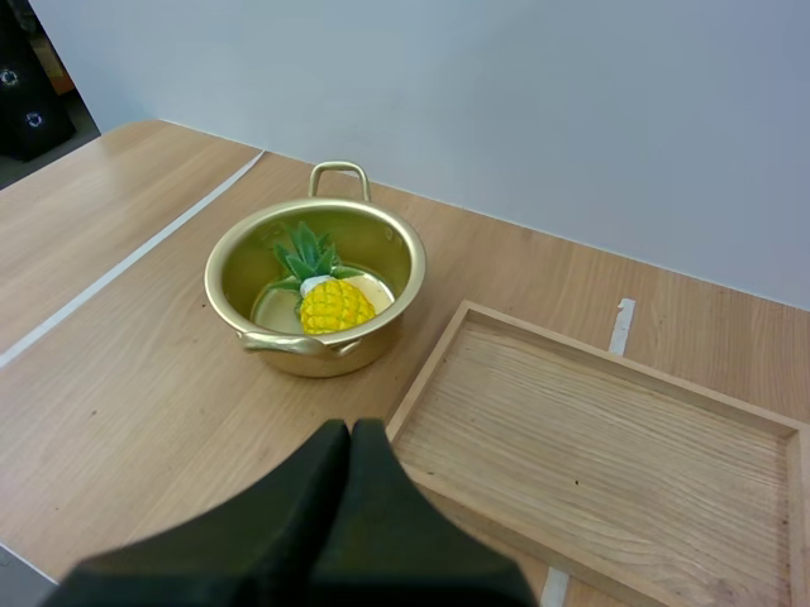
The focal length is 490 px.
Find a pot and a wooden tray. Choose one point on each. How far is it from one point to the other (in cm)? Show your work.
Pot: at (375, 240), depth ≈ 43.3 cm
Wooden tray: at (656, 487), depth ≈ 32.4 cm
Offset across the image ≈ 26.3 cm
Depth offset = 43.3 − 32.4 = 10.9 cm
Distance = √(offset across the image² + depth offset²) = √(26.3² + 10.9²) = 28.5 cm
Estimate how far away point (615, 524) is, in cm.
30.8
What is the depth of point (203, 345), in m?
0.41
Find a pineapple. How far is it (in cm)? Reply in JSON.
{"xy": [333, 304], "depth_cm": 36.9}
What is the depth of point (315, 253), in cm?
40.3
